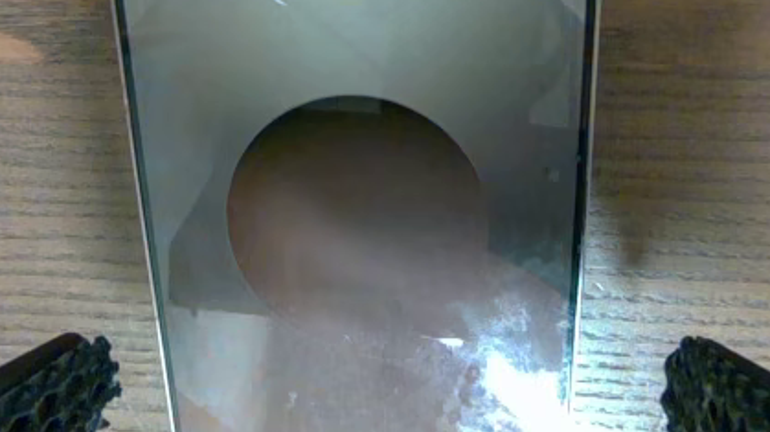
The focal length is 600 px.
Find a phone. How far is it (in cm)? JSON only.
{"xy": [357, 43], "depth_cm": 10.3}
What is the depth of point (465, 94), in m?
0.106
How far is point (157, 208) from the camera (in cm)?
11.4
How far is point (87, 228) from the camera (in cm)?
11.8
